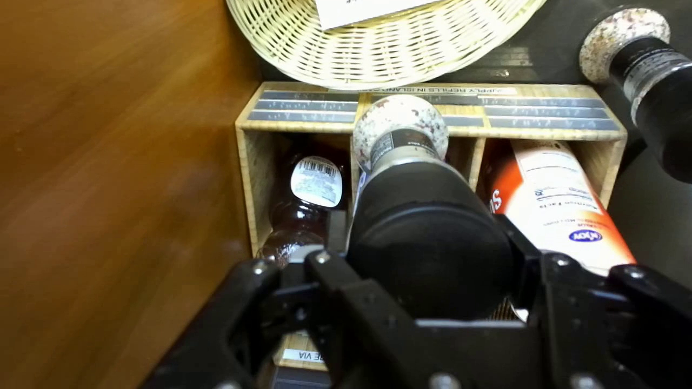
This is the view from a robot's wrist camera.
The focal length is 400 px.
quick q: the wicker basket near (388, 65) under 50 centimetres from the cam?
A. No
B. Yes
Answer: B
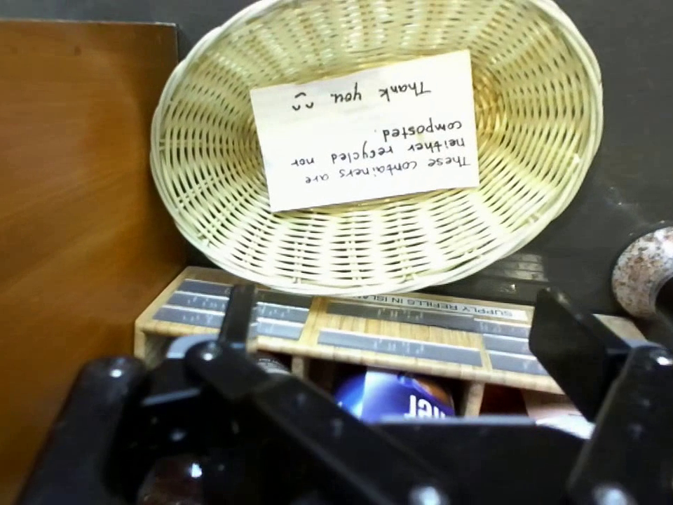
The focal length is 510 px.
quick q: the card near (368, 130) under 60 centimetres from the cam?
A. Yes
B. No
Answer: A
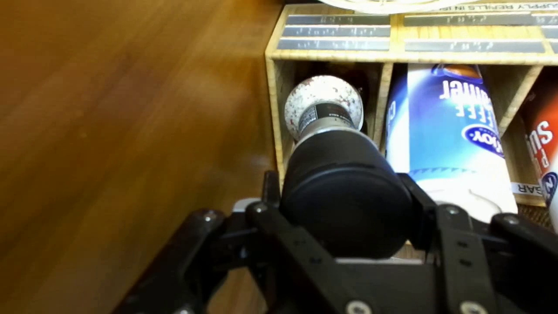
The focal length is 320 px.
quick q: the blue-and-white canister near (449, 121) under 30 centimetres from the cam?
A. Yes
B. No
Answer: A
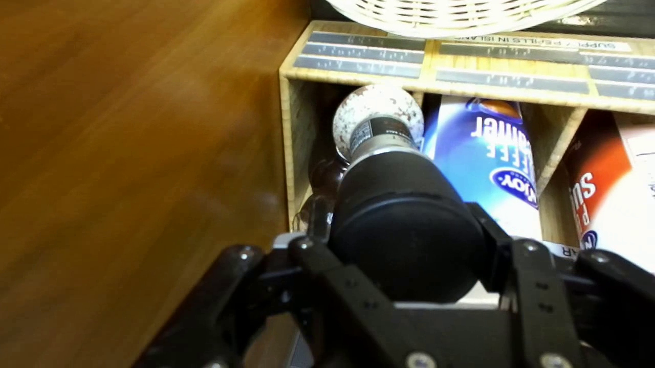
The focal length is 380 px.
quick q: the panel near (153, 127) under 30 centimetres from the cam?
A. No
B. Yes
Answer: B
